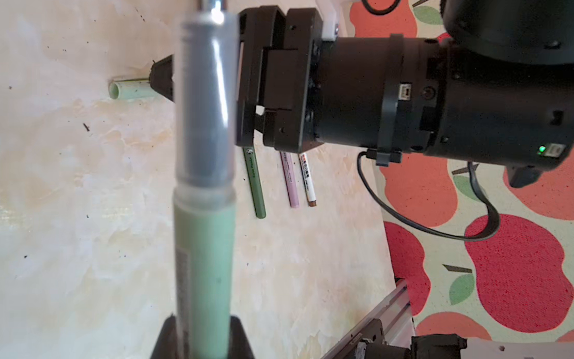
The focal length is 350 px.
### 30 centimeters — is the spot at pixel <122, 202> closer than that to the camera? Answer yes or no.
Yes.

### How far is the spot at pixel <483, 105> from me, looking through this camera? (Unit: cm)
17.4 centimeters.

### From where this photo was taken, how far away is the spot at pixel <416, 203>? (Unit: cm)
82.0 centimeters.

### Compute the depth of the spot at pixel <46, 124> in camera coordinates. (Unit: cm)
19.5 centimeters.

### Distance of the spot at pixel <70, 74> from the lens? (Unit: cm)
21.2 centimeters.

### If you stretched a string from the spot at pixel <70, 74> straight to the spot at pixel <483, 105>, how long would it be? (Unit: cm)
24.0 centimeters.

